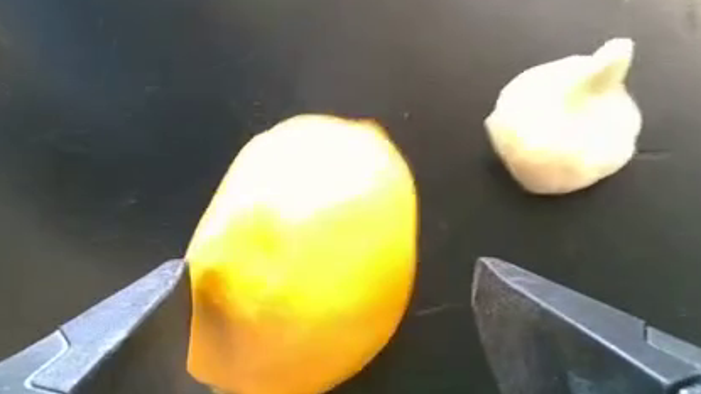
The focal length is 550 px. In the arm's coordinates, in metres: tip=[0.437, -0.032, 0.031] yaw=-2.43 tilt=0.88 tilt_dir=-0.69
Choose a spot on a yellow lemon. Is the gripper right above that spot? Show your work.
Yellow lemon: at (306, 264)
Spot straight below the gripper: (344, 287)
Error right in the image ≈ -0.007 m
Error up in the image ≈ 0.003 m
Image right, in the arm's axes = (cos(yaw), sin(yaw)) = (cos(-2.43), sin(-2.43)) = (-0.757, -0.653)
Image up, in the arm's axes = (-sin(yaw), cos(yaw)) = (0.653, -0.757)
Move = error right * image right + error up * image up = -0.007 * (-0.757, -0.653) + 0.003 * (0.653, -0.757) = (0.007, 0.002) m
New position = tip + move = (0.437, -0.032) + (0.007, 0.002) = (0.444, -0.030) m
Length of the move = sqrt(0.007^2 + 0.002^2) = 0.007 m
Lined up (within 0.02 m)? 0.007 < 0.02, so yes
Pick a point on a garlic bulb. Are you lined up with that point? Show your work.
Garlic bulb: at (565, 120)
Spot straight below the gripper: (344, 287)
Error right in the image ≈ 0.053 m
Error up in the image ≈ 0.041 m
Image right, in the arm's axes = (cos(yaw), sin(yaw)) = (cos(-2.43), sin(-2.43)) = (-0.757, -0.653)
Image up, in the arm's axes = (-sin(yaw), cos(yaw)) = (0.653, -0.757)
Move = error right * image right + error up * image up = 0.053 * (-0.757, -0.653) + 0.041 * (0.653, -0.757) = (-0.013, -0.066) m
New position = tip + move = (0.437, -0.032) + (-0.013, -0.066) = (0.424, -0.098) m
Length of the move = sqrt((-0.013)^2 + (-0.066)^2) = 0.067 m
Lined up (within 0.02 m)? 0.067 >= 0.02, so no
